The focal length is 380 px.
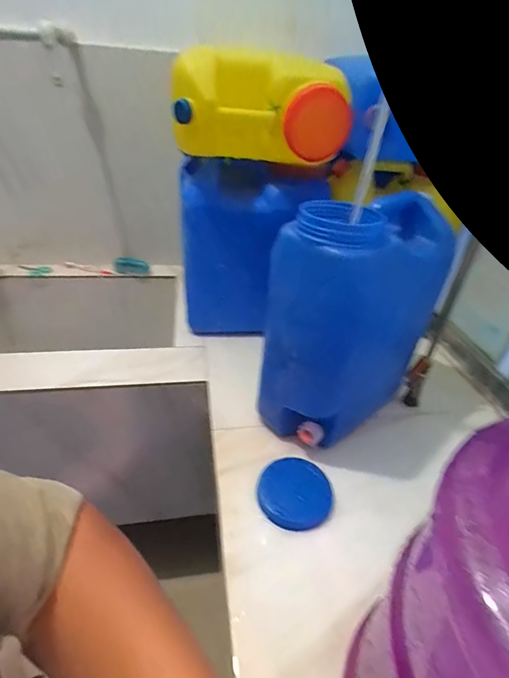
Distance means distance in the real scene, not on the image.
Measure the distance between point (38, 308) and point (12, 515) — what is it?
3.379 feet

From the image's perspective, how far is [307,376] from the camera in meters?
0.603

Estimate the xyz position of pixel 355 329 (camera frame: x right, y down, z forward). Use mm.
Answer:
(156, -15, 582)

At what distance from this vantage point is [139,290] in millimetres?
1189

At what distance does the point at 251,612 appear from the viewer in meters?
0.478

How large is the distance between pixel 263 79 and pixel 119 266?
767 mm

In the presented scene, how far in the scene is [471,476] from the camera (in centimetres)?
23.4

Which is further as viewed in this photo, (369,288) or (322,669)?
(369,288)

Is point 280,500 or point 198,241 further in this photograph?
point 198,241

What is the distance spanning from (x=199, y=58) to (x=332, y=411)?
610mm

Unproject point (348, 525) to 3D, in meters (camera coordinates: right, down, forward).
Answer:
(0.141, 0.281, 0.567)

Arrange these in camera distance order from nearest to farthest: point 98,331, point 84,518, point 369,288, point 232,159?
point 84,518 < point 369,288 < point 232,159 < point 98,331

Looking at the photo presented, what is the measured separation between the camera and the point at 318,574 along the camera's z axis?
0.516 meters

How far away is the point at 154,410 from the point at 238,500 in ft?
1.141

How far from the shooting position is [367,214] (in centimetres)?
52.7

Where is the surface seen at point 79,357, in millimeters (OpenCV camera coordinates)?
(-401, 43, 858)

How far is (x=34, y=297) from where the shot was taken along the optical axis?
114.8 cm

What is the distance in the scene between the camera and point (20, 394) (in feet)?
2.540

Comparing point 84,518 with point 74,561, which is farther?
point 84,518

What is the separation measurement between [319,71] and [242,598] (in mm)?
897

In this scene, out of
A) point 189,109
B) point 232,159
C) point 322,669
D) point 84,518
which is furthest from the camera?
point 232,159

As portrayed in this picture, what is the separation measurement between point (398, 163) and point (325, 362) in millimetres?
535

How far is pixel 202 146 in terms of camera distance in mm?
744
